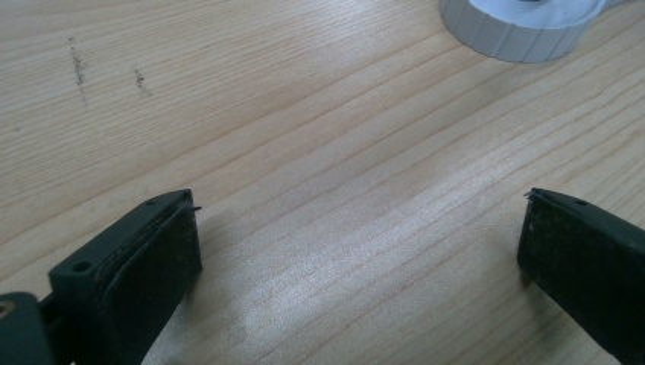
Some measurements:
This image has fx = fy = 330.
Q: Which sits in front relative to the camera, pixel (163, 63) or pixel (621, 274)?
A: Pixel (621, 274).
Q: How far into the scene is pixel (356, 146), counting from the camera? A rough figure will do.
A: About 113 mm.
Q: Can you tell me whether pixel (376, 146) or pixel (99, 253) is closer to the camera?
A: Pixel (99, 253).
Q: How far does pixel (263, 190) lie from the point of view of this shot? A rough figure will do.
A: About 106 mm.
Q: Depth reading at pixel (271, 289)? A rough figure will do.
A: About 92 mm.
